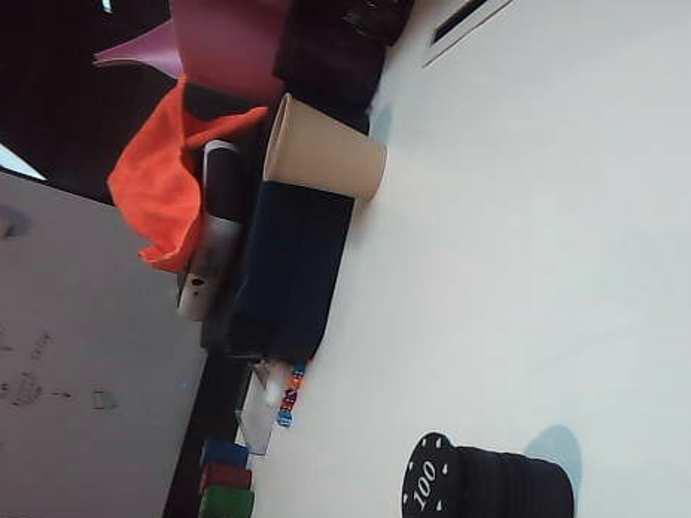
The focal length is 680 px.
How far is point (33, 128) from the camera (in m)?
2.357
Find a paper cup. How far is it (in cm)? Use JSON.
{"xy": [322, 151], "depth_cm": 56.6}
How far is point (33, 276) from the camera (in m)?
1.840
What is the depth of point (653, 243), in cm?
24.2
